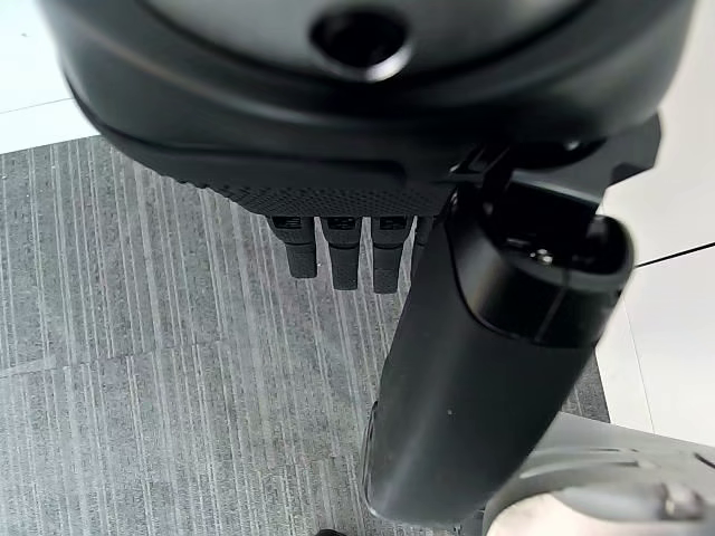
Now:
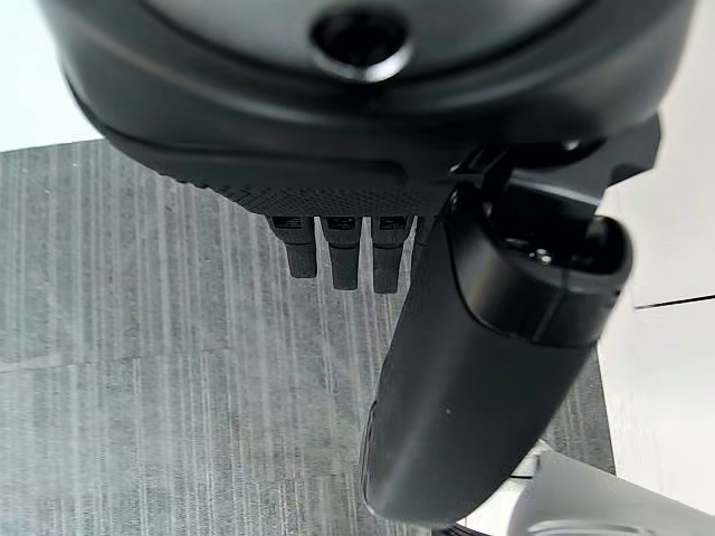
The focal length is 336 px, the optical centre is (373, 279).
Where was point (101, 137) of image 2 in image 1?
[80, 138]
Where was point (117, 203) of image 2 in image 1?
[98, 203]
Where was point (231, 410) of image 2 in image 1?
[228, 400]
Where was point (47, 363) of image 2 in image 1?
[41, 366]
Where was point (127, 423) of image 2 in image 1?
[126, 420]
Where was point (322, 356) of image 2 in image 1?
[314, 342]
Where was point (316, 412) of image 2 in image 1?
[312, 397]
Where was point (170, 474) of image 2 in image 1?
[171, 467]
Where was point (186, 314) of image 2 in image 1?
[175, 309]
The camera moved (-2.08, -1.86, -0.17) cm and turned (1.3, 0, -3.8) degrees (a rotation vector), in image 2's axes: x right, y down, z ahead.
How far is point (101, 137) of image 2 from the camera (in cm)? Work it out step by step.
In image 1: (80, 138)
Lens distortion: small
Without the rotation = (80, 138) rotated by (-1.3, 0, 3.8) degrees = (93, 128)
Shift in y = 128 - 137 = -9 px, too small to triangulate
Estimated depth: about 59.8 cm
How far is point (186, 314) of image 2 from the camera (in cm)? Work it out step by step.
In image 1: (175, 309)
Lens distortion: small
Without the rotation = (175, 309) rotated by (-1.3, 0, 3.8) degrees = (173, 303)
Shift in x = 173 - 186 = -13 px
Pixels from centre = 173 - 373 = -200 px
Depth = (focal length * move right - pixels from centre * move ahead) / shift = (336 * (-2.08) - (-200) * (-0.17)) / (-13) = (-698.88 - 34) / (-13) = -732.88 / (-13) = 56.4 cm
